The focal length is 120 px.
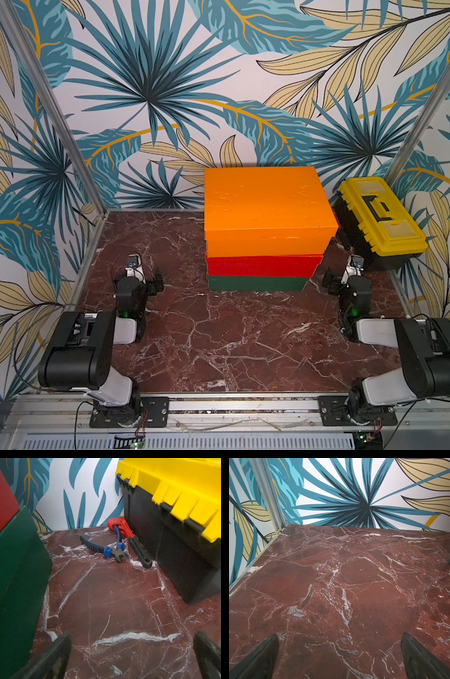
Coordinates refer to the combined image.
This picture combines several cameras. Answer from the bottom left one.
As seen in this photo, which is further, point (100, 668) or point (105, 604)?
point (105, 604)

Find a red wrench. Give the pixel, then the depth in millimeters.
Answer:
(124, 528), 360 millimeters

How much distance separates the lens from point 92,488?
387 mm

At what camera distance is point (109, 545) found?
13.46 inches

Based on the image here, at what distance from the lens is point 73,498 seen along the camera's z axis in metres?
0.400

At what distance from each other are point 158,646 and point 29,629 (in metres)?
0.183

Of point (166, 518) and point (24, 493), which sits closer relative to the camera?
point (166, 518)

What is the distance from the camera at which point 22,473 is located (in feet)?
1.167

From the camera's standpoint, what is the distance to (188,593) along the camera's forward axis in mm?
188

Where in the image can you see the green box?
[0, 580]

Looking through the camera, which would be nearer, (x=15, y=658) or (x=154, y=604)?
(x=15, y=658)

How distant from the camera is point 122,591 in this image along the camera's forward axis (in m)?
0.238

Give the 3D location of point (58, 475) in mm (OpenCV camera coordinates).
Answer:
(-137, -235, 363)

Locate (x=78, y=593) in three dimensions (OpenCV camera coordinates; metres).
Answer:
(-0.058, 0.043, 0.248)

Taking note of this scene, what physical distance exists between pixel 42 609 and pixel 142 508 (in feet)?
0.884

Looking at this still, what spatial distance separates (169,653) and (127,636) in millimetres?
62

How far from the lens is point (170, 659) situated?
0.156m

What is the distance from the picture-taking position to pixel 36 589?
23.0 cm

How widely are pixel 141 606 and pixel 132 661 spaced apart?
0.076m
